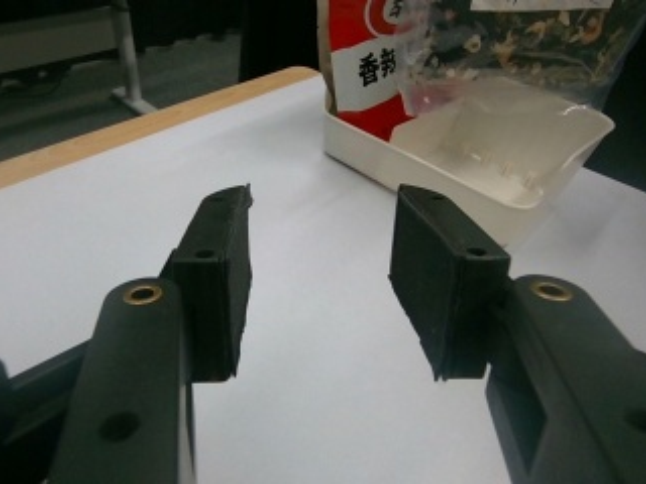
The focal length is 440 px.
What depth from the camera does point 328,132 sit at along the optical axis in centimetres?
44.7

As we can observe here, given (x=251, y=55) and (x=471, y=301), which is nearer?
(x=471, y=301)

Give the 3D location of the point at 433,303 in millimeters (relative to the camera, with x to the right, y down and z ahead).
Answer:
(23, 13, 93)

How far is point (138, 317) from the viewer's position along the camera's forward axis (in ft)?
0.23

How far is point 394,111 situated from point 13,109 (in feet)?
6.36

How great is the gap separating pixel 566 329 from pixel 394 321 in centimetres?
25.3

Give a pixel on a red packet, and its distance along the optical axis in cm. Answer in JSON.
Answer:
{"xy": [366, 69], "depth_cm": 40.2}

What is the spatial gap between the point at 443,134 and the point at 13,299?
0.43 m

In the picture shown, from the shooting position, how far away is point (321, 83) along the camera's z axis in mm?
621

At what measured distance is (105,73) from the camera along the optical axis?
6.888ft

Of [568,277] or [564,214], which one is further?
[564,214]

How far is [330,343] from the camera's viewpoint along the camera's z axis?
29.4 cm

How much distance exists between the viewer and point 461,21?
338mm

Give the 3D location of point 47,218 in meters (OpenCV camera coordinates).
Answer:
(-0.226, -0.019, 0.343)

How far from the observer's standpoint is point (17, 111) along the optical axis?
1.73 metres

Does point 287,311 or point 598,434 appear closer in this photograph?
point 598,434

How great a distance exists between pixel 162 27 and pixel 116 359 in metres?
2.66

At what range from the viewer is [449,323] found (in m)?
0.09
